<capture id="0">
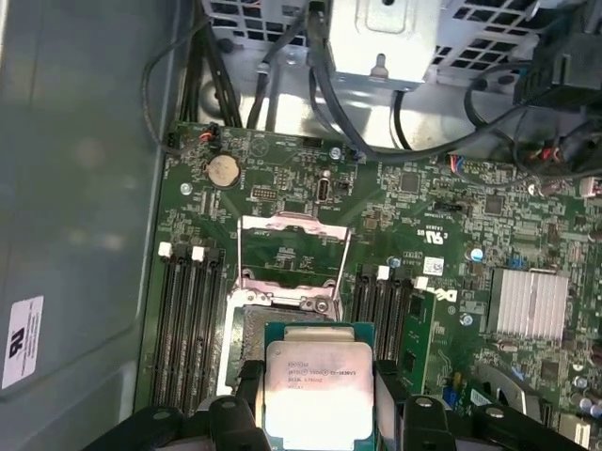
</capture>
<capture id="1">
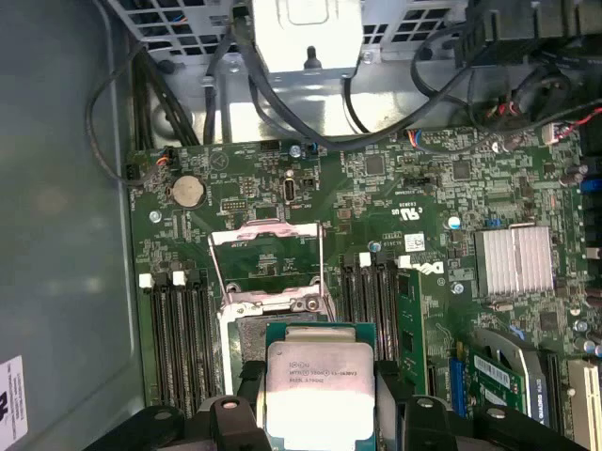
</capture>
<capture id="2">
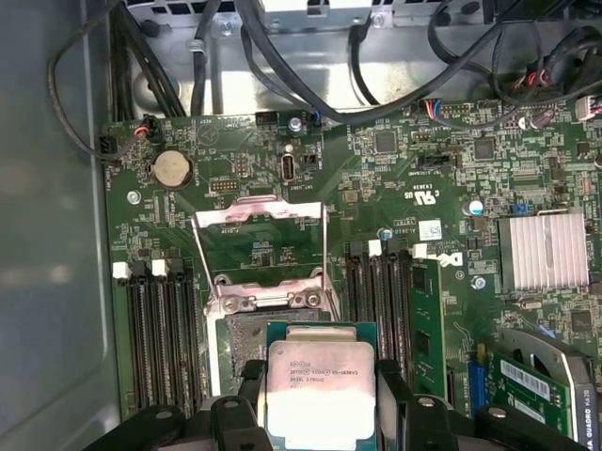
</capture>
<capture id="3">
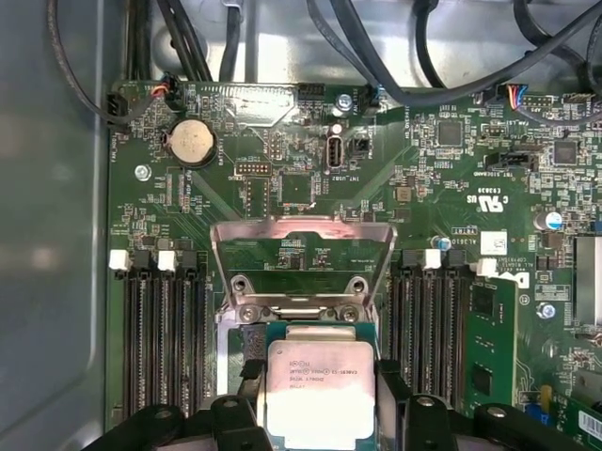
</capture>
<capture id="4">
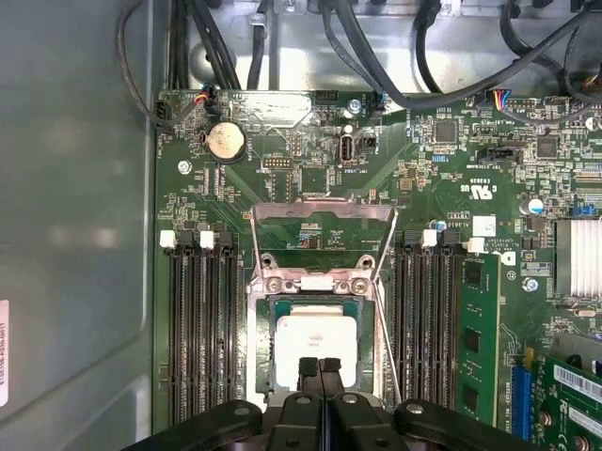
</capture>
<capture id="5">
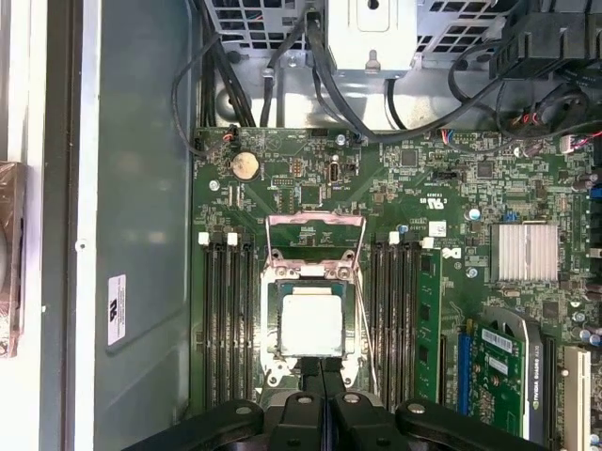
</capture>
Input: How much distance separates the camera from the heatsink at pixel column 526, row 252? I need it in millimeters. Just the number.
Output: 272
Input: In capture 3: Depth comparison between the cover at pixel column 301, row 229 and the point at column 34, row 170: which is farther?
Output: cover at pixel column 301, row 229
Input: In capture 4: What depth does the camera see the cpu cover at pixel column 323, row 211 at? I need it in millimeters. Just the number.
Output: 207
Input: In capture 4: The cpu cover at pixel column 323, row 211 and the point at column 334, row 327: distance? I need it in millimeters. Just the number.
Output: 62
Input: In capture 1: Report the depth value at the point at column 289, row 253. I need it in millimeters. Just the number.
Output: 245
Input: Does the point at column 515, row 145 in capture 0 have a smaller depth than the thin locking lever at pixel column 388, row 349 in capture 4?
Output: No
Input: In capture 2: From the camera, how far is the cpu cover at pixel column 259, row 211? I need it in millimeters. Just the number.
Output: 213
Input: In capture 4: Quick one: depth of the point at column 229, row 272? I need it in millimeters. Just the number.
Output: 205
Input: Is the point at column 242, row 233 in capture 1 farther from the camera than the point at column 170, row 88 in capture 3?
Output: Yes
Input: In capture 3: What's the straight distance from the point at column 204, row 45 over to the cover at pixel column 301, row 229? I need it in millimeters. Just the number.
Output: 109
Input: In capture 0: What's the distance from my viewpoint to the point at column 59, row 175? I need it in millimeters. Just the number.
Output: 138
